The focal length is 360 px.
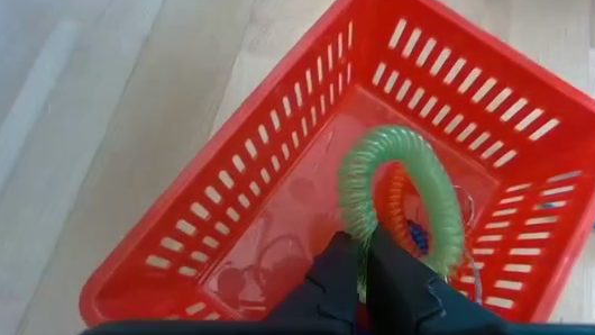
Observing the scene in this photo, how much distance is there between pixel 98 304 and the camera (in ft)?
0.329

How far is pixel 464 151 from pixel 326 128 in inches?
2.67

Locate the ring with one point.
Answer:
(357, 228)

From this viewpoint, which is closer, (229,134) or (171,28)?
(229,134)

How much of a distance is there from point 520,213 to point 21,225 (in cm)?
21.2

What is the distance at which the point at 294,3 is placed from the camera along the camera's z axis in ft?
0.664

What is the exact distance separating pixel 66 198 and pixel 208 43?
100 millimetres

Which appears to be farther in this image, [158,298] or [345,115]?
[345,115]

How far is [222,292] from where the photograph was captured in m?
0.153

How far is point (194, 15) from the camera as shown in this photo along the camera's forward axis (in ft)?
0.655

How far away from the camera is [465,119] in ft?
0.515

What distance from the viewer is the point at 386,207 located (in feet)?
0.490

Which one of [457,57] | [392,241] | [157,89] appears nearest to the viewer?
[392,241]

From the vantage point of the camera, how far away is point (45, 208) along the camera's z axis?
0.548 ft

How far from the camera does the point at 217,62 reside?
19.1 cm

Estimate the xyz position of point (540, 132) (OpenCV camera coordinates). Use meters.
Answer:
(0.098, -0.014, 0.140)

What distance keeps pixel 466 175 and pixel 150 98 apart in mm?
158

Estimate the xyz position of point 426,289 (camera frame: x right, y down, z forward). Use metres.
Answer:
(0.025, 0.023, 0.066)
